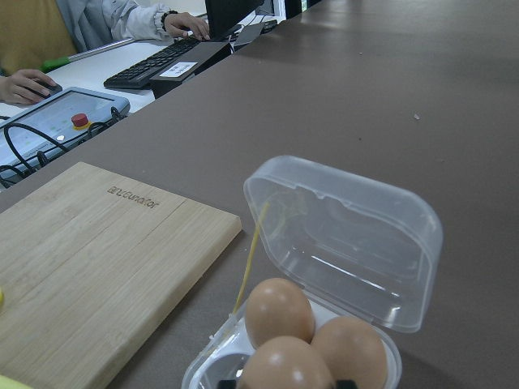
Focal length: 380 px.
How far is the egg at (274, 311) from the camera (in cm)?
23.0
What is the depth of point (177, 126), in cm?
53.5
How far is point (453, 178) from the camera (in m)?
0.373
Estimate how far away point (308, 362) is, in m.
0.145
